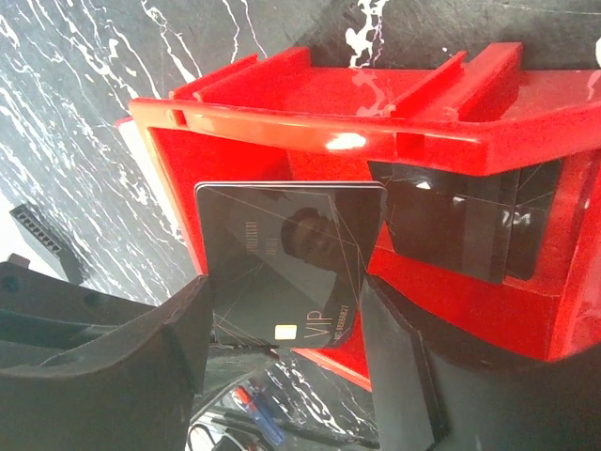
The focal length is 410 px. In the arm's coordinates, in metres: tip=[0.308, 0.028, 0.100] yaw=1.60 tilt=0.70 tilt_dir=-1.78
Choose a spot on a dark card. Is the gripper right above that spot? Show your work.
Dark card: pixel (289, 230)
Going straight down, the gripper lands at: (273, 277)
Offset right in the image ≈ 0.008 m
Offset up in the image ≈ 0.027 m
Image right, in the arm's axes = (cos(yaw), sin(yaw)) = (cos(1.60), sin(1.60)) = (-0.029, 1.000)
Image up, in the arm's axes = (-sin(yaw), cos(yaw)) = (-1.000, -0.029)
Move = offset right * image right + offset up * image up = 0.008 * (-0.029, 1.000) + 0.027 * (-1.000, -0.029) = (-0.027, 0.007) m
Goal = tip + move = (0.308, 0.028) + (-0.027, 0.007) = (0.281, 0.035) m
Distance to move = sqrt((-0.027)^2 + 0.007^2) = 0.028 m
Lined up (within 0.02 m)? 0.028 >= 0.02, so no
